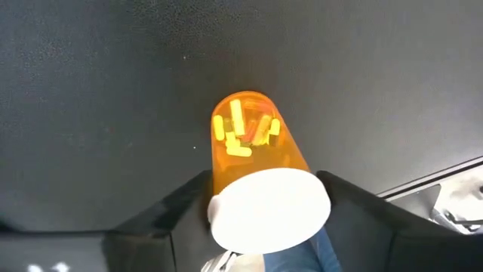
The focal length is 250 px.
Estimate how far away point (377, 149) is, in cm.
17.4
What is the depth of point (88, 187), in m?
0.15
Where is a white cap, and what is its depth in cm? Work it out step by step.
Position in the image: (269, 211)
Edge pixels: (211, 225), (328, 196)
Apparent span = √((328 - 211)² + (225 - 196)²) = 121 px
Physical span ≈ 4.0 cm
Distance from the camera = focal length × physical span / apparent span = 250 × 4.0 / 121 = 8.3 cm
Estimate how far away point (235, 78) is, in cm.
12.2
